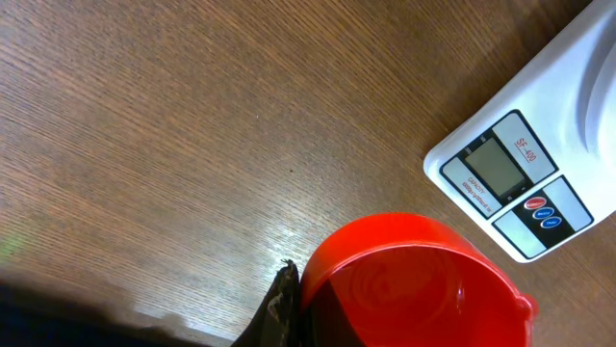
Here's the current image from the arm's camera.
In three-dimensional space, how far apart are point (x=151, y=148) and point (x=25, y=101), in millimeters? 59
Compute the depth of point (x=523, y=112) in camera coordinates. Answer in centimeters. 18.1
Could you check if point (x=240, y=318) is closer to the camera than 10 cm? No
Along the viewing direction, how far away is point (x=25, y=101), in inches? 5.9
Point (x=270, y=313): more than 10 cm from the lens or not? No
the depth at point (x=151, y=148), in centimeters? 17.1
